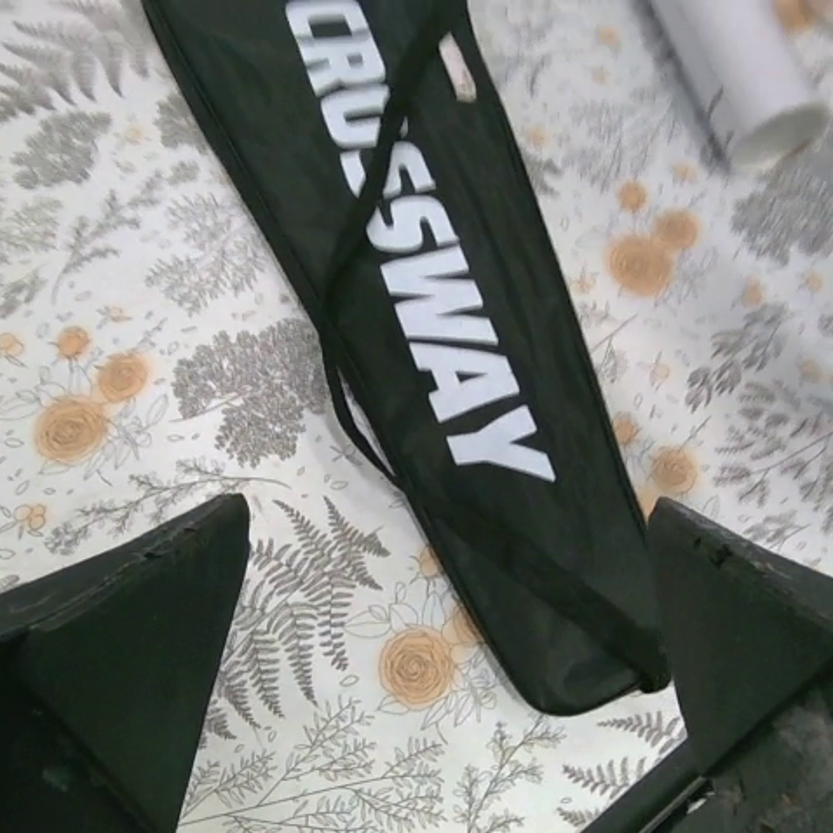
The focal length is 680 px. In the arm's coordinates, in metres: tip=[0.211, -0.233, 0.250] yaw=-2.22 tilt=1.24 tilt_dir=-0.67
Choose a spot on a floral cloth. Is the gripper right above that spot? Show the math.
Floral cloth: at (107, 349)
Going straight down, the gripper lands at: (408, 618)
Error right in the picture ≈ -0.186 m
Error up in the picture ≈ 0.150 m
Picture right, in the arm's axes = (cos(yaw), sin(yaw)) = (cos(-2.22), sin(-2.22)) = (-0.605, -0.797)
Picture up, in the arm's axes = (-sin(yaw), cos(yaw)) = (0.797, -0.605)
Move = error right × picture right + error up × picture up = -0.186 × (-0.605, -0.797) + 0.150 × (0.797, -0.605) = (0.232, 0.057) m
New position = tip + move = (0.211, -0.233) + (0.232, 0.057) = (0.443, -0.176) m
Length of the move = √(0.232² + 0.057²) = 0.239 m
Lined up (within 0.02 m)? 0.239 ≥ 0.02, so no
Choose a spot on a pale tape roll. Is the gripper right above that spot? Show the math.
Pale tape roll: at (765, 112)
Going straight down, the gripper lands at: (408, 618)
Error right in the picture ≈ 0.215 m
Error up in the picture ≈ 0.312 m
Picture right, in the arm's axes = (cos(yaw), sin(yaw)) = (cos(-2.22), sin(-2.22)) = (-0.605, -0.797)
Picture up, in the arm's axes = (-sin(yaw), cos(yaw)) = (0.797, -0.605)
Move = error right × picture right + error up × picture up = 0.215 × (-0.605, -0.797) + 0.312 × (0.797, -0.605) = (0.119, -0.360) m
New position = tip + move = (0.211, -0.233) + (0.119, -0.360) = (0.330, -0.593) m
Length of the move = √(0.119² + (-0.360)²) = 0.379 m
Lined up (within 0.02 m)? 0.379 ≥ 0.02, so no
